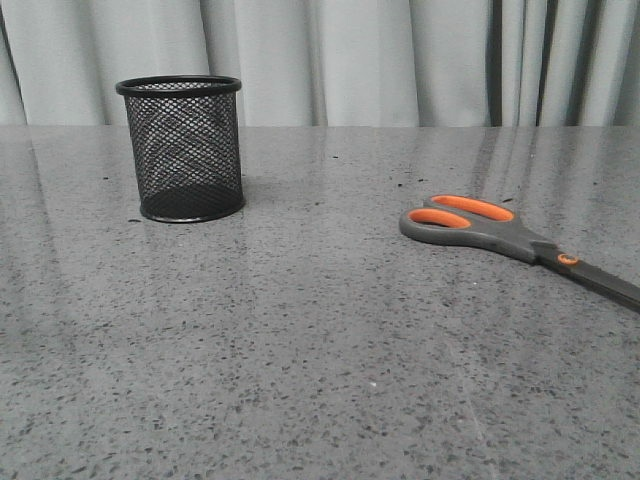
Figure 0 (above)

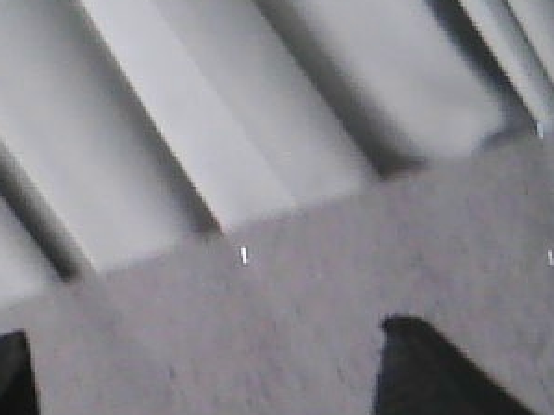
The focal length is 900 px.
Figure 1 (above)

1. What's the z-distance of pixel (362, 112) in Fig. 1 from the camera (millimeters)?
685 mm
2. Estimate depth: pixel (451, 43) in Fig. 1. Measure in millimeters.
639 mm
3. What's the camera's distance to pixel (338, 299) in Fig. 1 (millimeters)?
551 mm
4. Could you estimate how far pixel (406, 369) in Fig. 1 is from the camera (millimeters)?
103 mm
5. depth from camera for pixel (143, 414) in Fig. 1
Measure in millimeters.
542 mm
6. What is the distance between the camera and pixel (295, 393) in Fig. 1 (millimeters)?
496 mm
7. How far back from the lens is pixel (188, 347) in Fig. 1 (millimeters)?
579 mm
